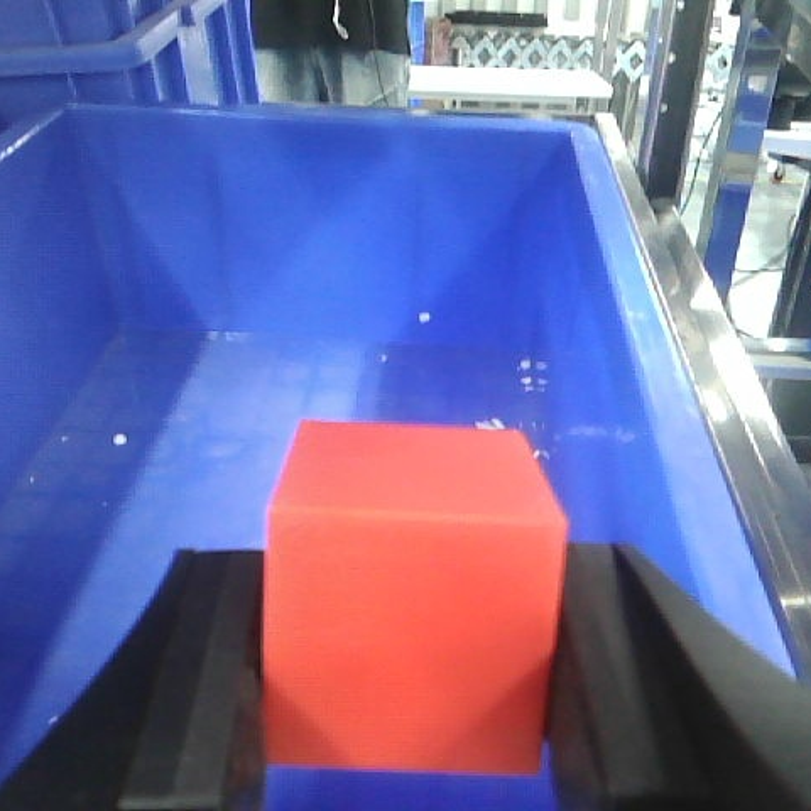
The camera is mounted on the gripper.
Question: Check whether the red block measures more than 2 cm from side to side. Reply YES or NO.
Answer: YES

Question: How far from the camera would you say the red block is (cm)?
Answer: 9.8 cm

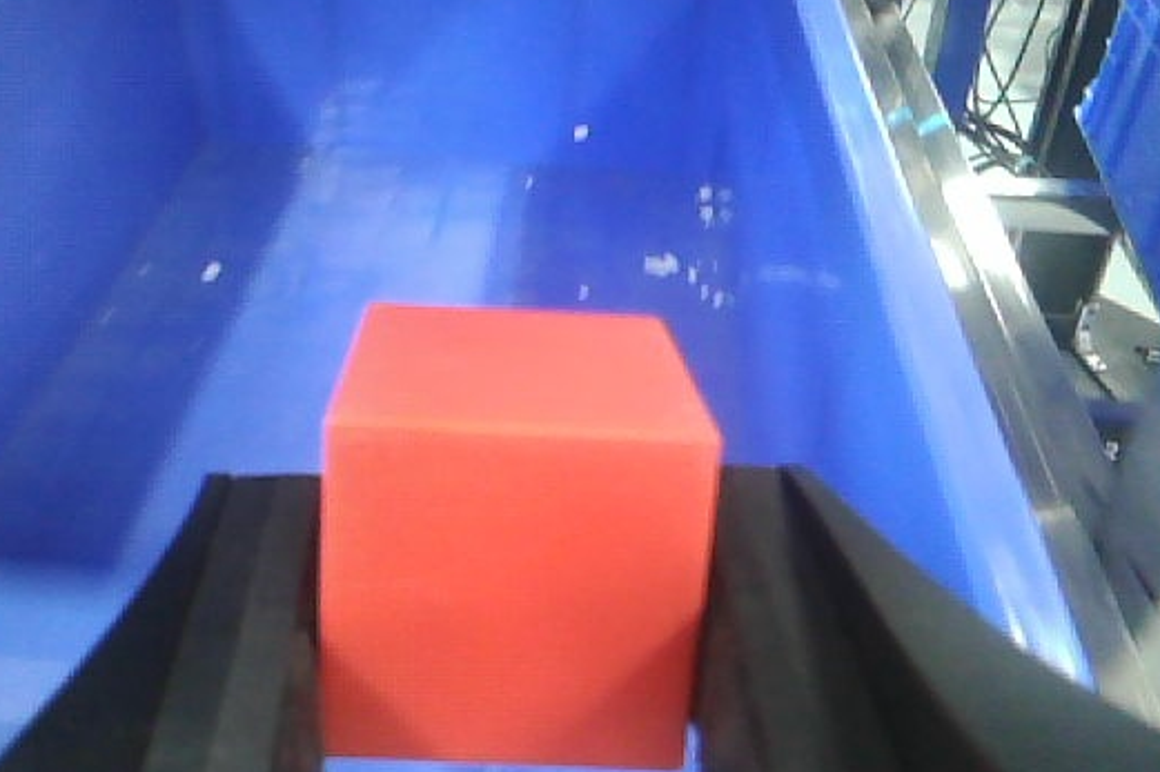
Question: How far from the camera would you say the red block is (cm)?
Answer: 9.6 cm

